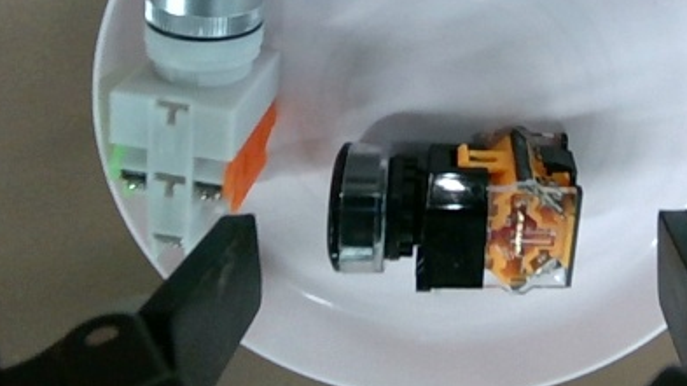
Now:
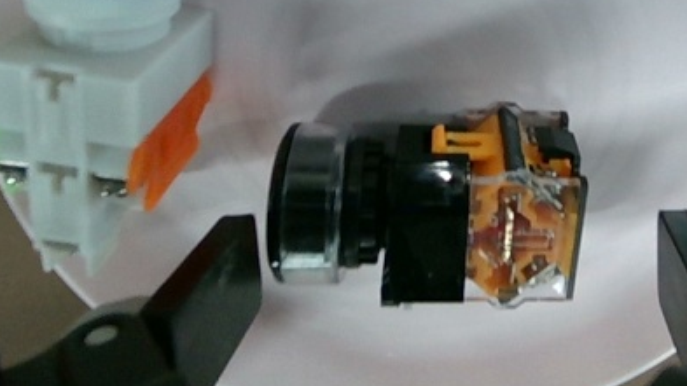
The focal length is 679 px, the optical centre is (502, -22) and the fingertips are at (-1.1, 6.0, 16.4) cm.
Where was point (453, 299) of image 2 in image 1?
[474, 286]
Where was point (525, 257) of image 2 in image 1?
[532, 252]
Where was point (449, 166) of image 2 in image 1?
[470, 178]
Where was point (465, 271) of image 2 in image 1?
[484, 262]
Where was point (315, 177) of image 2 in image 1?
[365, 186]
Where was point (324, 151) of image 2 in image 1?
[372, 165]
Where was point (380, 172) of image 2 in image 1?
[416, 182]
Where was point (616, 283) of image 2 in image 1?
[609, 275]
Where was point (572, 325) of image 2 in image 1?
[571, 309]
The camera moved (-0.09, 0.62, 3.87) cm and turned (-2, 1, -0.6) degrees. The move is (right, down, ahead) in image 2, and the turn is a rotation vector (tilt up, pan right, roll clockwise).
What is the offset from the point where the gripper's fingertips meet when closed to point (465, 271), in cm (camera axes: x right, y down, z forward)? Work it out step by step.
Match in image 1: (484, 262)
Lens distortion: small
With the camera's turn undone = (484, 262) rotated by (2, -1, 0.6) degrees = (470, 234)
Parallax in y = 234 - 271 = -37 px
Pixels from centre = 234 - (-22) = 256 px
Depth = (focal length * move down - pixels from centre * move ahead) / parallax = (679 * 0.62 - 256 * 3.87) / (-37) = (420.98 - 990.72) / (-37) = -569.74 / (-37) = 15.4 cm
Right of the camera = (x - centre x) * depth / focal length = (465 - 502) * 15.4 / 679 = -0.8 cm
Down from the camera = (y - centre y) * depth / focal length = (271 - (-22)) * 15.4 / 679 = 6.6 cm
Offset = (right, down, depth) - fingertips = (-0.8, 6.6, 15.4) - (-1.1, 6.0, 16.4) = (0.3, 0.6, -1.0) cm
Between the fingers? yes
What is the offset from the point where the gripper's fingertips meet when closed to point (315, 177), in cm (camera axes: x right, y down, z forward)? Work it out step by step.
Match in image 1: (365, 186)
Lens distortion: small
With the camera's turn undone = (365, 186) rotated by (2, -1, 0.6) degrees = (352, 160)
Parallax in x = 352 - 315 = 37 px
Pixels from centre = 352 - 502 = -150 px
Depth = (focal length * move right - pixels from centre * move ahead) / parallax = (679 * (-0.09) - (-150) * 3.87) / 37 = (-61.11 - (-580.5)) / 37 = 519.39 / 37 = 14.0 cm
Right of the camera = (x - centre x) * depth / focal length = (315 - 502) * 14.0 / 679 = -3.9 cm
Down from the camera = (y - centre y) * depth / focal length = (177 - (-22)) * 14.0 / 679 = 4.1 cm
Offset = (right, down, depth) - fingertips = (-3.9, 4.1, 14.0) - (-1.1, 6.0, 16.4) = (-2.8, -1.9, -2.4) cm
Between the fingers? no
